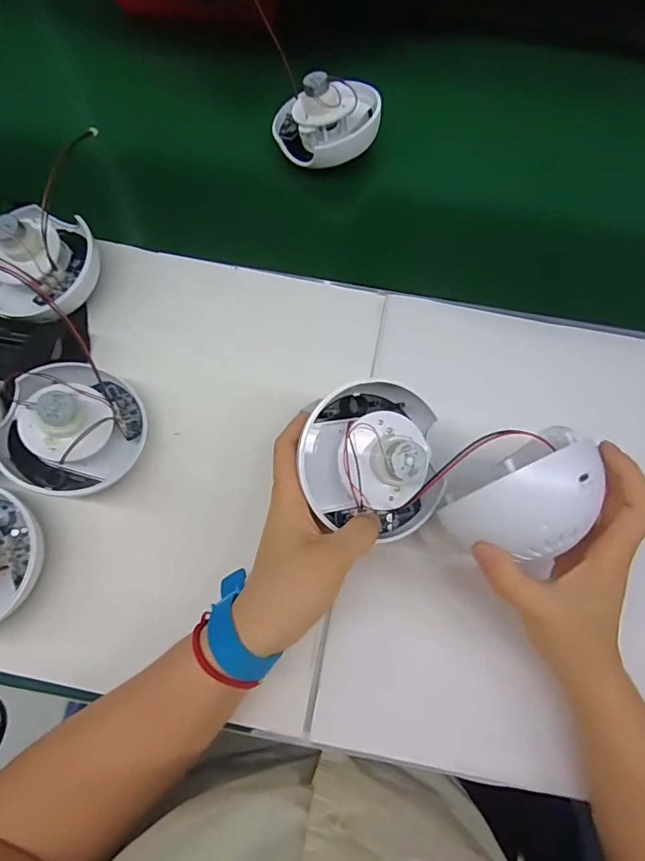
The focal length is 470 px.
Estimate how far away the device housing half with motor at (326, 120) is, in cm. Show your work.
Edge pixels: (272, 122), (380, 122)
Real size ≈ 10.7 cm
Size in pixels = 380 − 272 = 108 px
Depth = focal length × real size / size in pixels = 470 × 10.7 / 108 = 46.6 cm
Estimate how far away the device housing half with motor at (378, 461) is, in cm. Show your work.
Edge pixels: (377, 380), (378, 541)
Real size ≈ 10.8 cm
Size in pixels = √((378 − 377)² + (541 − 380)²) = 161 px
Depth = focal length × real size / size in pixels = 470 × 10.8 / 161 = 31.5 cm
